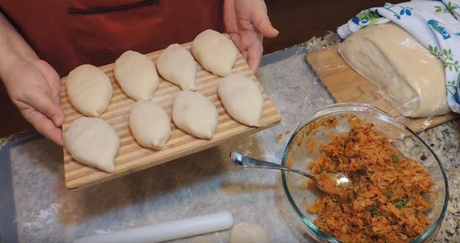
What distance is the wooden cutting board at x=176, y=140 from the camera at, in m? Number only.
0.806

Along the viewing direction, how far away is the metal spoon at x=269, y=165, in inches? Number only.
32.8

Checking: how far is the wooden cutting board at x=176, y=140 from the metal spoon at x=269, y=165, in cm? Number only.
12.6

